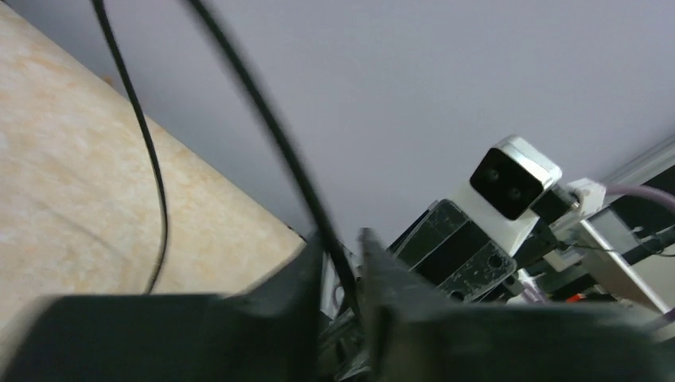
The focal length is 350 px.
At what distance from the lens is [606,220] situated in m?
0.80

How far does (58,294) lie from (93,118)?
285 mm

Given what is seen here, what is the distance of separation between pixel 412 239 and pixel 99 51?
691 mm

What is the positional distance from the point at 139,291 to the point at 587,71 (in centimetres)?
73.5

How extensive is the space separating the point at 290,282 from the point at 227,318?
47 millimetres

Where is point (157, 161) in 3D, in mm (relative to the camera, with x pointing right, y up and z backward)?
(-288, 46, -531)

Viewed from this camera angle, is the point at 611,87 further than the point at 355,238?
No

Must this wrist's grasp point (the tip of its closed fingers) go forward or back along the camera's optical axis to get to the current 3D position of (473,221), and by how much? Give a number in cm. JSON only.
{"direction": "forward", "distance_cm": 6.4}

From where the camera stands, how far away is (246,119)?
2.157 feet

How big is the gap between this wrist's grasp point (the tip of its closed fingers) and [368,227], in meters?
0.61

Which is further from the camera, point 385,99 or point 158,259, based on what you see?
point 385,99

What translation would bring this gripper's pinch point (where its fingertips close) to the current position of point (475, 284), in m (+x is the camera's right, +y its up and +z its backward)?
(0.076, -0.035, -0.049)

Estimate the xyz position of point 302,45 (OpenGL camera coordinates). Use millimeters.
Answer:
(-69, 249, -587)

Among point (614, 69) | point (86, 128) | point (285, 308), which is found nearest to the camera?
point (285, 308)

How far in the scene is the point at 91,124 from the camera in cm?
49.7

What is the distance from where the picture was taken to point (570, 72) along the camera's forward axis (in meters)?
0.57

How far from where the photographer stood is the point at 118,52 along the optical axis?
0.61 meters

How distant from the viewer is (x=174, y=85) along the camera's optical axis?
0.64 m

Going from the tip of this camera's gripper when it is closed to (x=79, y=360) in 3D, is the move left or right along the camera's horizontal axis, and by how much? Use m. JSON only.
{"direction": "left", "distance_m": 0.024}

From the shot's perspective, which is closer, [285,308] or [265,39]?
[285,308]

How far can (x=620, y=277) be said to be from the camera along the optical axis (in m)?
0.87

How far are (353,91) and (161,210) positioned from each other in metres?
0.37

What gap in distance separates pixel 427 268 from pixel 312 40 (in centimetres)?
49.2

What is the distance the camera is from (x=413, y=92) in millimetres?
608

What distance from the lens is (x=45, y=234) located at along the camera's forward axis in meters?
0.36

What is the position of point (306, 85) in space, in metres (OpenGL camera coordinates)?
(-0.065, 0.189, -0.618)

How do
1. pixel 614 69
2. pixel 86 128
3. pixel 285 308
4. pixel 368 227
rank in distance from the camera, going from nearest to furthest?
pixel 285 308 < pixel 86 128 < pixel 614 69 < pixel 368 227
